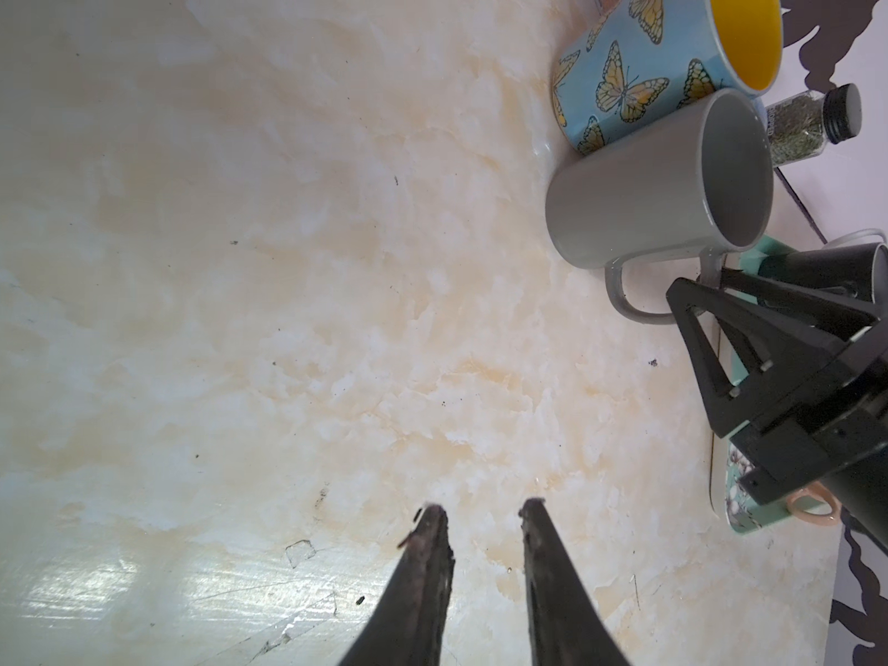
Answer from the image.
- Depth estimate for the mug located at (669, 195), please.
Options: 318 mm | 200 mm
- 200 mm
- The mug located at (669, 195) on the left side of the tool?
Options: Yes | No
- No
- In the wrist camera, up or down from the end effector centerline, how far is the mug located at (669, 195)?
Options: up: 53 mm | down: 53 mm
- up: 53 mm
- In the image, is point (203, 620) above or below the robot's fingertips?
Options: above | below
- below
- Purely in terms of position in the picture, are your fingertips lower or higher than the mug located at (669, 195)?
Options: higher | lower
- lower
